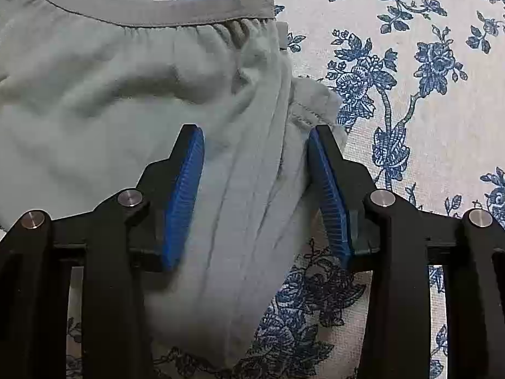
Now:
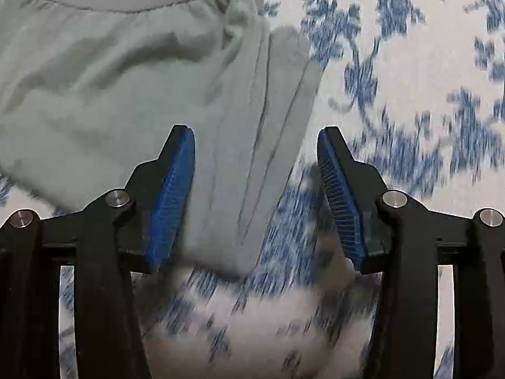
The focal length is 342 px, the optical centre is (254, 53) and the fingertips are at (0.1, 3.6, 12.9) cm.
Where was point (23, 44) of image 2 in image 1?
[4, 45]
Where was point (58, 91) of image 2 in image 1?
[36, 111]
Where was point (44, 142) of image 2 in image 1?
[16, 171]
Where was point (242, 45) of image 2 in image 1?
[258, 92]
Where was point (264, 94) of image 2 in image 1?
[280, 155]
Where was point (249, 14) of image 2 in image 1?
[269, 53]
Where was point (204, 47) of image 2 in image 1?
[211, 88]
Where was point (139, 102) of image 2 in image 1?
[129, 140]
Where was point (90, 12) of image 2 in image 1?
[82, 19]
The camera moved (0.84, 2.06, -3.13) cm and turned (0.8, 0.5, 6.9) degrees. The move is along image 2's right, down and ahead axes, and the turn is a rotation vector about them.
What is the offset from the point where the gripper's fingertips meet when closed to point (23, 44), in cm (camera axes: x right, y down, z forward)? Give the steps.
In image 1: (4, 45)
Lens distortion: too large to triangulate
Depth: about 17.3 cm
Right of the camera: about -14.0 cm
Down from the camera: about -0.5 cm
From the fingertips = (right, down, depth) - fingertips = (-14.0, -0.5, 17.3) - (0.1, 3.6, 12.9) = (-14.1, -4.1, 4.4) cm
Between the fingers? no
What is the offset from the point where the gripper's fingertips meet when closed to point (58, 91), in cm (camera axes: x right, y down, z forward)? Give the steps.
In image 1: (36, 111)
Lens distortion: too large to triangulate
Depth: about 15.8 cm
Right of the camera: about -10.4 cm
Down from the camera: about 2.0 cm
From the fingertips = (right, down, depth) - fingertips = (-10.4, 2.0, 15.8) - (0.1, 3.6, 12.9) = (-10.5, -1.6, 2.9) cm
Between the fingers? no
